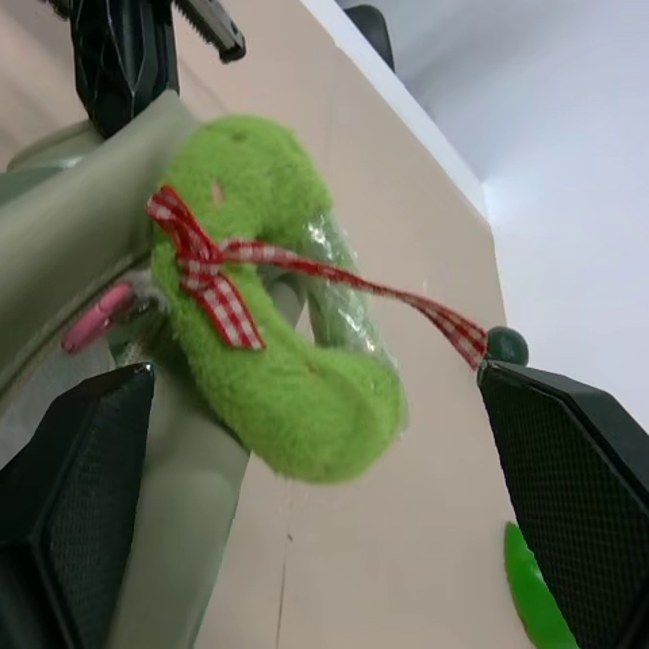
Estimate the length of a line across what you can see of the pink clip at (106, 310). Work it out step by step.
Real size: about 1.9 cm
Edges: (66, 351), (130, 287)
Size in pixels = sqrt((130 - 66)^2 + (351 - 287)^2) = 91 px
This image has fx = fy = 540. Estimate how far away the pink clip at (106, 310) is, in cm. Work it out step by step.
Distance = focal length * real size / size in pixels = 540 * 1.9 / 91 = 11.3 cm
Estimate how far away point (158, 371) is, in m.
0.12
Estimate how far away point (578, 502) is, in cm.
7.1
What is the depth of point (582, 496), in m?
0.07
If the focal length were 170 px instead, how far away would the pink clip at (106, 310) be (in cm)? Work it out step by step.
Distance = focal length * real size / size in pixels = 170 * 1.9 / 91 = 3.5 cm
